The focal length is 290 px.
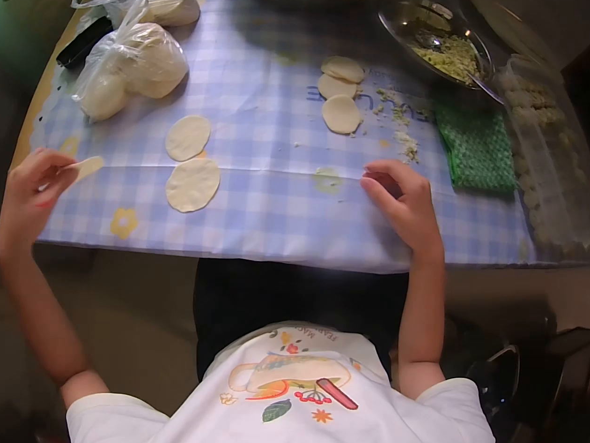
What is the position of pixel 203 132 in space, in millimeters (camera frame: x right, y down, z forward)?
(-103, -105, 311)

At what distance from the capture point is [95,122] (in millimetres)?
302

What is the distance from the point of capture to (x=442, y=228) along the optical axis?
1.064 feet

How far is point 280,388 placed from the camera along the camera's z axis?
24.3cm

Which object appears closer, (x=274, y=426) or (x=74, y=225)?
(x=274, y=426)

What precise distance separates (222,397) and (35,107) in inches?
20.22

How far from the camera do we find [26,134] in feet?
0.950

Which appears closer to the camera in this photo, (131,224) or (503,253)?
(131,224)

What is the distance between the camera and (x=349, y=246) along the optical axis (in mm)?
302

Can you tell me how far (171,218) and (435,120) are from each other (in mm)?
360

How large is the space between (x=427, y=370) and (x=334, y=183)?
0.251m

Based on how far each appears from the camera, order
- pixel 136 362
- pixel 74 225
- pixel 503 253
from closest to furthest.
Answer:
pixel 74 225 → pixel 503 253 → pixel 136 362

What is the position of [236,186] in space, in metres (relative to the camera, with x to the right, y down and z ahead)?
(-0.062, -0.038, 0.303)

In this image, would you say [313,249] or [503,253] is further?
[503,253]

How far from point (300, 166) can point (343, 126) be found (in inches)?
2.96

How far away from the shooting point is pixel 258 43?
34.0cm

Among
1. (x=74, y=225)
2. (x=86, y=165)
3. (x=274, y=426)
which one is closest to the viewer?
(x=274, y=426)

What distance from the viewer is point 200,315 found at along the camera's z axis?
44.6 centimetres

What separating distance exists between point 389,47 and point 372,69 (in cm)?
5.7

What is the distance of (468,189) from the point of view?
1.100 feet

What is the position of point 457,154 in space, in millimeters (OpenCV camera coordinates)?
(210, -86, 318)

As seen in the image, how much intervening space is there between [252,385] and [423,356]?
20.4 centimetres

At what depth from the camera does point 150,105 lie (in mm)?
312
